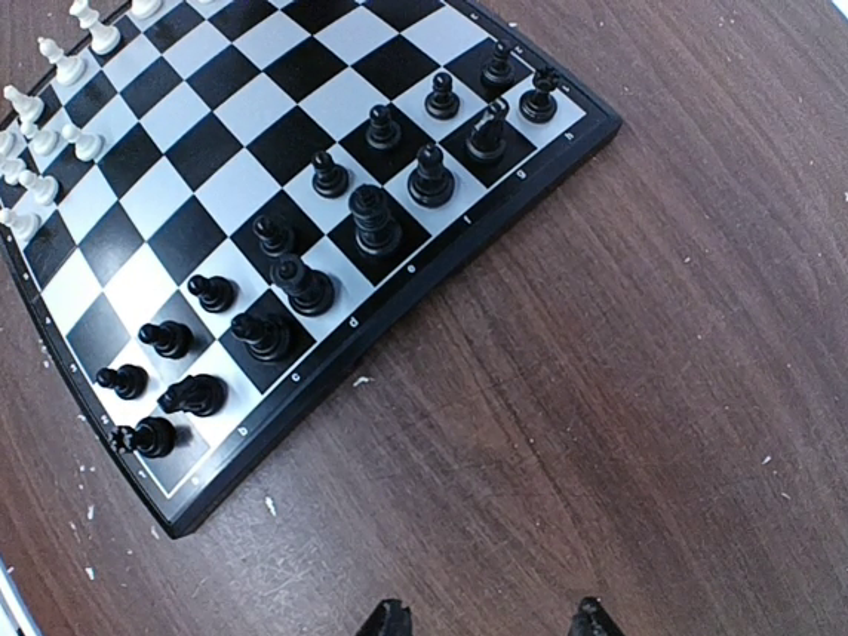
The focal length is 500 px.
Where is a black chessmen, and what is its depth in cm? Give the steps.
Pixel: (430, 181)
Endpoints: (409, 175), (452, 175)
Span in the image = 452 − 409 = 43 px
Physical span ≈ 1.7 cm
Depth = focal length × physical span / span in the image = 500 × 1.7 / 43 = 19.8 cm
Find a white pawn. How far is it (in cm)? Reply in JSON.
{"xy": [86, 144], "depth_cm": 18.9}
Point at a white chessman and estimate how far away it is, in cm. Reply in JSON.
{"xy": [107, 36], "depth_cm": 19.5}
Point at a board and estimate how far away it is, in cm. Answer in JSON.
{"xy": [215, 100], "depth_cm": 20.2}
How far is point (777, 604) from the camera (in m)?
0.210
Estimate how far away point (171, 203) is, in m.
0.194
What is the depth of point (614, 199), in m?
0.229
